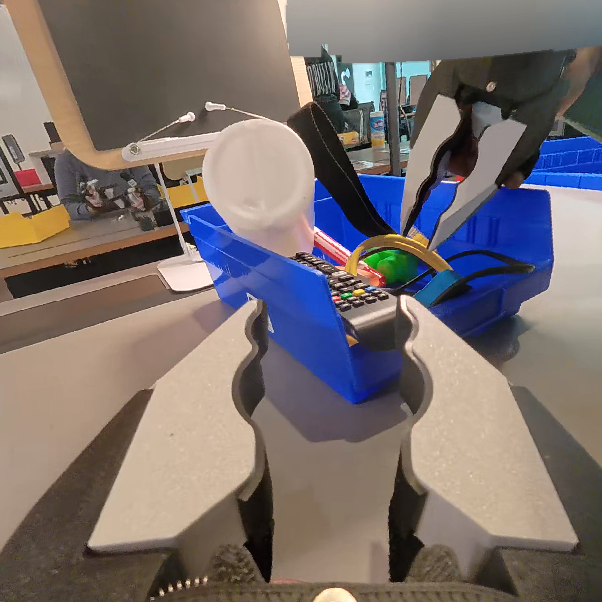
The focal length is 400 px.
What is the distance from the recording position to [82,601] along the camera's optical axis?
0.054 metres

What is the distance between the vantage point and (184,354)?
377 mm

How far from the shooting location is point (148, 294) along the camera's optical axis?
538 millimetres

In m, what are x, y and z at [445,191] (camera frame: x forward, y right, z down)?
(0.391, 0.142, -0.102)

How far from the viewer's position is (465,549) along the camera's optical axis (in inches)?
2.31

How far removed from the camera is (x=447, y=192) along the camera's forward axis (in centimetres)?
38.7

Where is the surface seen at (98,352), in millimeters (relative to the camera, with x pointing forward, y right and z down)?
(409, -196, 55)

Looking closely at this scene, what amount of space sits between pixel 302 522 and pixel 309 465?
0.121ft

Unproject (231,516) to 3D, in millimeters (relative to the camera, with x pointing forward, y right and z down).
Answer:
(66, -12, 37)

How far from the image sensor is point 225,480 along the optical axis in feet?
0.230

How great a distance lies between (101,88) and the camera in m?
0.548

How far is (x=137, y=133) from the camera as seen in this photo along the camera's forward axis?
562 mm

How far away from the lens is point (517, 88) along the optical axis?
10.73 inches
